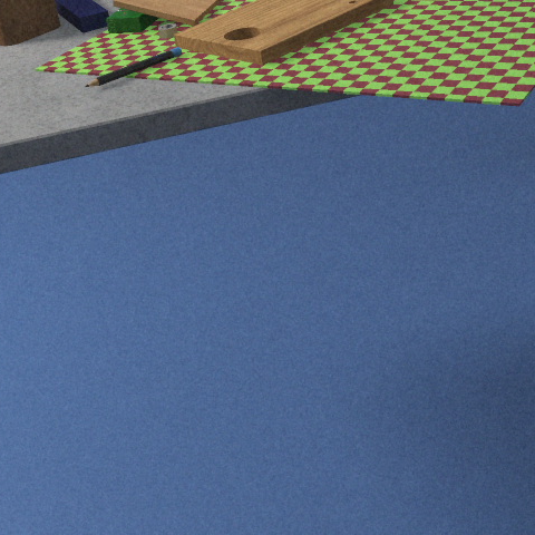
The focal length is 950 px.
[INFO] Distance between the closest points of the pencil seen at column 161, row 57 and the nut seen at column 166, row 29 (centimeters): 6 centimeters
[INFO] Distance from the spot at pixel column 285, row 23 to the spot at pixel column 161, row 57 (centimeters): 13 centimeters
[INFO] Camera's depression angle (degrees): 31 deg
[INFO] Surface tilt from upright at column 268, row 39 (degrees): 90 deg
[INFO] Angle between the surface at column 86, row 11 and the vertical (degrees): 88 deg
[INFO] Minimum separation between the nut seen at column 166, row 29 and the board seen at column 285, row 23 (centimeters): 3 centimeters
